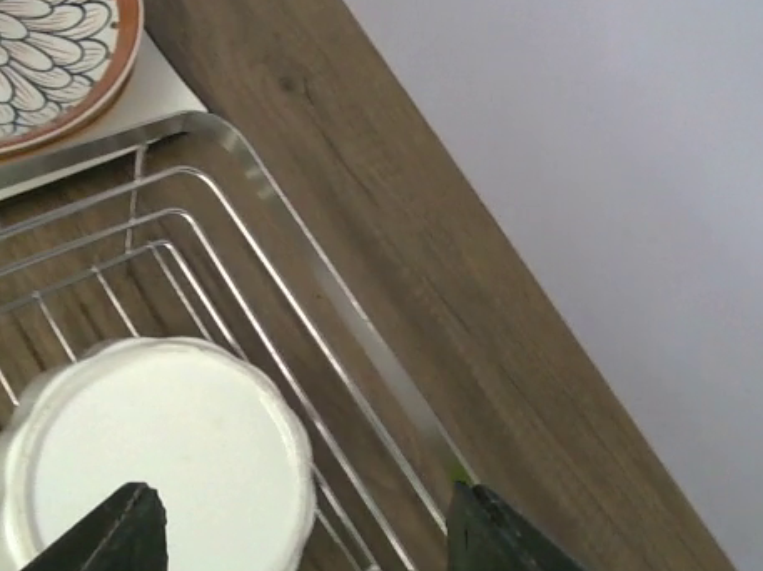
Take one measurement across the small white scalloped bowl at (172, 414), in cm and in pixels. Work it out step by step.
True size ≈ 12.2 cm
Edge pixels: (13, 420), (298, 563)
Size in the image = sqrt((298 - 13)^2 + (563 - 420)^2) = 319 px
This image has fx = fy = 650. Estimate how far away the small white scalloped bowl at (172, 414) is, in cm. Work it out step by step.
Distance from the camera = focal length * true size / size in the image = 650 * 12.2 / 319 = 24.9 cm
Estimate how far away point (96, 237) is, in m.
0.33
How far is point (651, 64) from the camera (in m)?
0.35
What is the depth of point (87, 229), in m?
0.35
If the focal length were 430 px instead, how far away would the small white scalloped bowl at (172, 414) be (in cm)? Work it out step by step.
Distance from the camera = focal length * true size / size in the image = 430 * 12.2 / 319 = 16.4 cm
